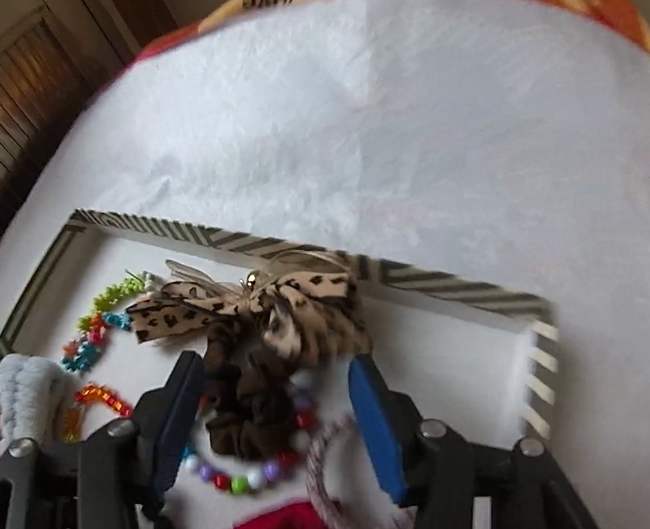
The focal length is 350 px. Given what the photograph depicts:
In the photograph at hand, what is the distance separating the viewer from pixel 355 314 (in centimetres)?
15.0

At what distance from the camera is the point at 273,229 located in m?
0.22

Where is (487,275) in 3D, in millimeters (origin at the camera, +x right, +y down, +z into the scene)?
(91, 5, 178)

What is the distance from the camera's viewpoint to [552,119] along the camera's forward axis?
18.5 centimetres

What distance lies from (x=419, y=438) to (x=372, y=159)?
178 mm

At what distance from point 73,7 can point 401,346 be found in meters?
0.73

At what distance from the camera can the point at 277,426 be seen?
140 mm

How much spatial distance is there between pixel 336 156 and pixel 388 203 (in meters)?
0.05

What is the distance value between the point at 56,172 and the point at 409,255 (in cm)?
43.2

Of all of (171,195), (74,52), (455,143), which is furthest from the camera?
(74,52)

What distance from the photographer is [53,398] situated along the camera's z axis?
163 millimetres

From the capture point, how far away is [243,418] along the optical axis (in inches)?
5.69

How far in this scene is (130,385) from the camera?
17.7 centimetres

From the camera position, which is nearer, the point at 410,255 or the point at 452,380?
the point at 452,380

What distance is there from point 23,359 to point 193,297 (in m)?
0.14

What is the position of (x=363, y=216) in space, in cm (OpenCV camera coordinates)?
(2.4, -2.9, 21.1)

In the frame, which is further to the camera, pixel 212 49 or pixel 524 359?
pixel 212 49

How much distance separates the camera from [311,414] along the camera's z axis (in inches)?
6.00

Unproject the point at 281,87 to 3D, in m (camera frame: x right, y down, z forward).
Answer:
(-0.030, -0.135, 0.241)

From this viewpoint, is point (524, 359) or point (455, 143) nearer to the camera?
point (524, 359)

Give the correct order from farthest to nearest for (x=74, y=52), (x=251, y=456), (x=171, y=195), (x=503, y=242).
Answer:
(x=74, y=52)
(x=171, y=195)
(x=503, y=242)
(x=251, y=456)

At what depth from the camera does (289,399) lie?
150mm

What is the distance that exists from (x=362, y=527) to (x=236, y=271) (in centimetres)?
15.7
